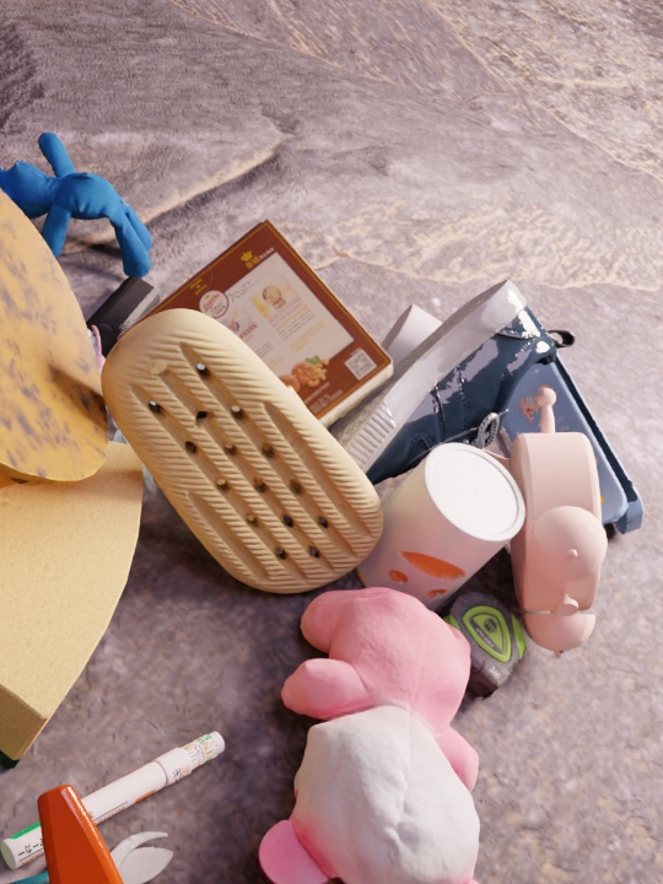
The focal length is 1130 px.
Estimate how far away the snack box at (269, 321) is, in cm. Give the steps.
Opposite edges: (206, 265), (340, 418)
Real size parallel to the image plane: about 14.8 cm
Apparent size = sqrt((340 - 206)^2 + (418 - 265)^2) = 203 px
Depth = focal length * real size / apparent size = 1130 * 14.8 / 203 = 82.4 cm
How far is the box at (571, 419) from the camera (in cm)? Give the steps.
Opposite edges: (526, 309), (621, 533)
Real size parallel to the image plane: about 21.0 cm
Apparent size = sqrt((621 - 526)^2 + (533 - 309)^2) = 243 px
Depth = focal length * real size / apparent size = 1130 * 21.0 / 243 = 97.7 cm
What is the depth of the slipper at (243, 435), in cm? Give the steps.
Opposite edges: (125, 332), (343, 576)
Real size parallel to the image plane: about 21.0 cm
Apparent size = sqrt((343 - 125)^2 + (576 - 332)^2) = 327 px
Depth = focal length * real size / apparent size = 1130 * 21.0 / 327 = 72.6 cm
